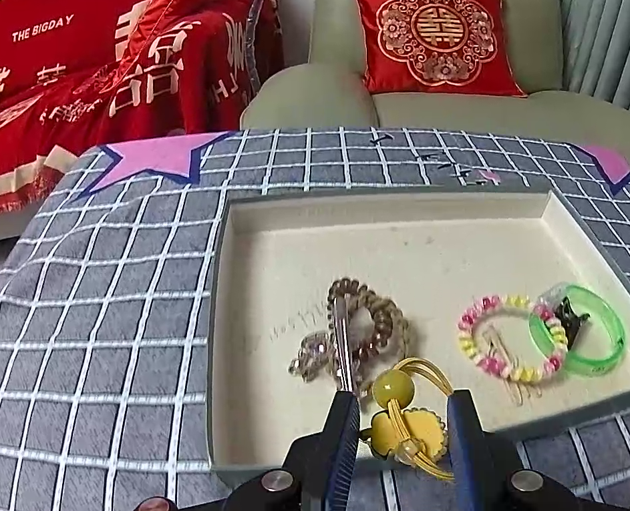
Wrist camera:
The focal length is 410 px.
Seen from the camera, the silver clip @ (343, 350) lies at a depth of 22.7 cm.
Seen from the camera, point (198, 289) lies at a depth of 29.4 cm.
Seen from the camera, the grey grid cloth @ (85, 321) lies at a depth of 27.5 cm.
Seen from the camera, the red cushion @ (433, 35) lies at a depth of 87.9 cm.
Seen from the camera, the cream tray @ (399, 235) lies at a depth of 32.9 cm.
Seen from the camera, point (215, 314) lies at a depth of 23.8 cm.
